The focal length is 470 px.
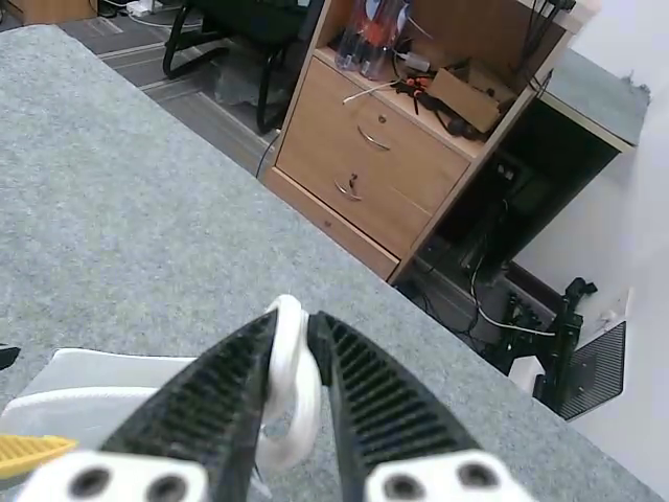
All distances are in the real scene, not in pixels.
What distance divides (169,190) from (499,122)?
3.080ft

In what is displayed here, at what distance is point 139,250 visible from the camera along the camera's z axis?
1.583 ft

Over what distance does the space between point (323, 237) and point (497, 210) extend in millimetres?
1147

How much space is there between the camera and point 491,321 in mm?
1686

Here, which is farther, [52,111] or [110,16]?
[110,16]

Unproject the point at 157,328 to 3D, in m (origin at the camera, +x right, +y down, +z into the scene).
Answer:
(-0.171, 0.071, 0.437)

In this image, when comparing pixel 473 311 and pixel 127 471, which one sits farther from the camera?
pixel 473 311

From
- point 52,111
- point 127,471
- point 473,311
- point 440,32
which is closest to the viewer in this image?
point 127,471

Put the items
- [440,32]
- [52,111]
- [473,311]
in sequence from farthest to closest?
[473,311] → [440,32] → [52,111]

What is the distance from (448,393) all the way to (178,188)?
381 mm

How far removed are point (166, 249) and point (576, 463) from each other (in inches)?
19.06

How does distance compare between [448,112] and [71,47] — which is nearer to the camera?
[71,47]

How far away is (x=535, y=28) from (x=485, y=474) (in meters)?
1.15

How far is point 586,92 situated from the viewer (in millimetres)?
1244

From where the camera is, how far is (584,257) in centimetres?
165.0

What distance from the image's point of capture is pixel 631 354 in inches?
45.71

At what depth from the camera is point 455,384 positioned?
507 mm

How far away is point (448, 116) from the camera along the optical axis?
49.32 inches

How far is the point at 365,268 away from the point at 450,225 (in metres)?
1.22

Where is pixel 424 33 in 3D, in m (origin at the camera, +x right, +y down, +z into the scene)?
(0.221, -0.583, 1.267)

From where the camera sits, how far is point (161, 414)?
8.8 centimetres

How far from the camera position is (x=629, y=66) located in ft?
4.42

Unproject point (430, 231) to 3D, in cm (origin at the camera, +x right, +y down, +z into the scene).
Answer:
(25.4, -5.8, 136.5)
